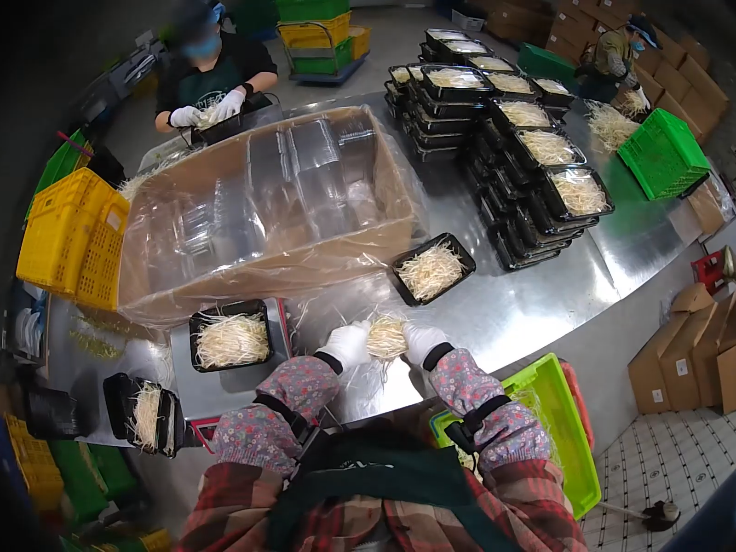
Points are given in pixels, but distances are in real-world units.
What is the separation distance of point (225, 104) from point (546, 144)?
3.089 ft

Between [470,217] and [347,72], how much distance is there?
2.42 meters

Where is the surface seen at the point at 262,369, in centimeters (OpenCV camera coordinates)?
(-21.1, 18.5, 51.6)

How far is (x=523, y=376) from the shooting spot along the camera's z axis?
656mm

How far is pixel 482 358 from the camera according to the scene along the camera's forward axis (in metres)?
0.61

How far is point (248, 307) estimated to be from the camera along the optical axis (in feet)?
1.71

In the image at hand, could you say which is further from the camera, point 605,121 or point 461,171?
point 605,121

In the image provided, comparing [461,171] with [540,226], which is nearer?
[540,226]

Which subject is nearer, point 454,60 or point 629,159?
point 454,60

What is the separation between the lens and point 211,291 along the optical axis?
1.708 feet

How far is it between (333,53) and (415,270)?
233.0 centimetres

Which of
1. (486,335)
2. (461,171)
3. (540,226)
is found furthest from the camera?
(461,171)

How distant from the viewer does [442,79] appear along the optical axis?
58.1cm

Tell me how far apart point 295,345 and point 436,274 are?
378 mm

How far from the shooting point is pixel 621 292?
0.66 meters

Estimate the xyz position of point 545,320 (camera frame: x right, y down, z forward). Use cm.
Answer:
(46.6, 12.0, 63.7)

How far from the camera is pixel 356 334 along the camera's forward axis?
21.56 inches

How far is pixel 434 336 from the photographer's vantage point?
544 mm

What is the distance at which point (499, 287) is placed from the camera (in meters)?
0.69

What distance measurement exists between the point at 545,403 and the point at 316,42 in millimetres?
2915

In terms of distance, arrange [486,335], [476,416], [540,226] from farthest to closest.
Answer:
[486,335] → [540,226] → [476,416]

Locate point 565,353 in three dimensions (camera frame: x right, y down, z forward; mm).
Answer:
(1214, 489, 1394)

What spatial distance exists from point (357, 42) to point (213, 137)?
95.18 inches
